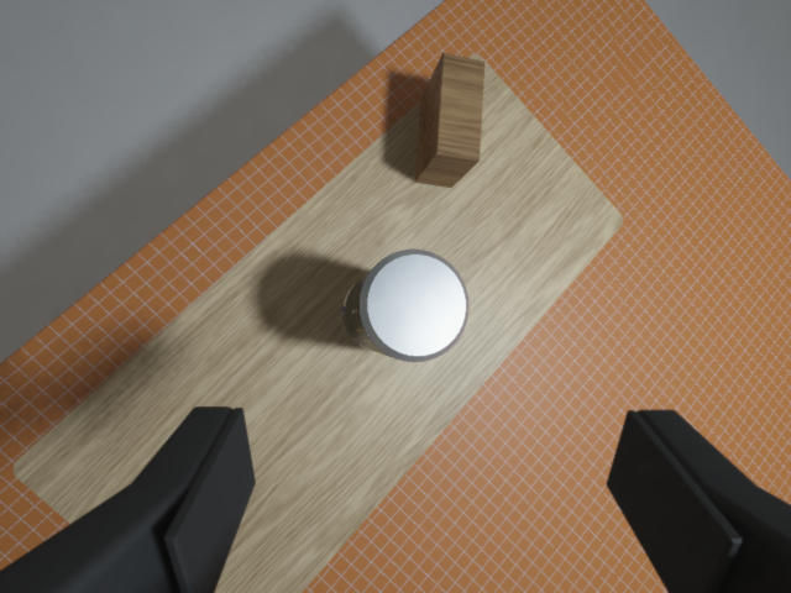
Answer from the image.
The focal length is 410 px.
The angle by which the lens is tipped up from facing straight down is 13 degrees.
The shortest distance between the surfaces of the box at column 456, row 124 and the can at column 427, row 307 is 9 centimeters.
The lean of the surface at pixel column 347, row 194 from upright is 90 degrees.
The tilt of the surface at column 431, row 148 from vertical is 1 degree.
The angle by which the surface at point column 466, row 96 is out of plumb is 90 degrees.
